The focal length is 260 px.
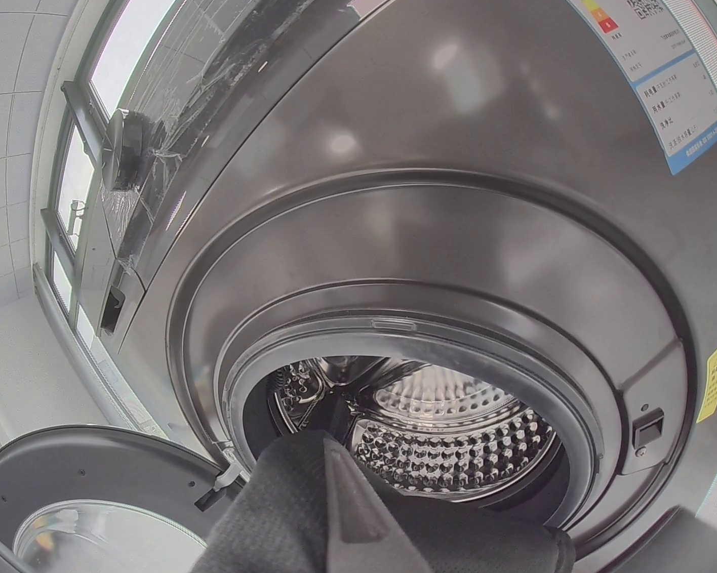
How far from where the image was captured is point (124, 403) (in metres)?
1.906

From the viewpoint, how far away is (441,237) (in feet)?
0.366

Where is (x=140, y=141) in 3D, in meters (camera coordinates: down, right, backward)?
(-0.094, -0.130, -0.116)

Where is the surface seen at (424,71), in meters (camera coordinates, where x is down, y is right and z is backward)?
(-0.076, 0.026, -0.079)

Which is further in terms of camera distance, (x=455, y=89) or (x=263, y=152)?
(x=263, y=152)

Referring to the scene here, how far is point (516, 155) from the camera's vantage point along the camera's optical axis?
8.2 centimetres

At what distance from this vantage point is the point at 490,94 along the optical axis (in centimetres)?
7.6

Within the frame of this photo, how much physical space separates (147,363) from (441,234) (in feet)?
0.983

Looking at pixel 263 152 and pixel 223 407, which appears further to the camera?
pixel 223 407

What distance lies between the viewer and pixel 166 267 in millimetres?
154

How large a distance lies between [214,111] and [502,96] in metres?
0.122

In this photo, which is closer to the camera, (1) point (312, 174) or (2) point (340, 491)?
(2) point (340, 491)

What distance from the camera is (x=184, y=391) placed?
0.226 m

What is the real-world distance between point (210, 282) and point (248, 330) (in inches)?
1.68

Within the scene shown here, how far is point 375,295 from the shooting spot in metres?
0.132

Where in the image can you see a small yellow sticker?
[714, 378]

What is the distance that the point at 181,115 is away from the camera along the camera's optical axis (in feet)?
0.336

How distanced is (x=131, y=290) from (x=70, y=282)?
117.97 inches
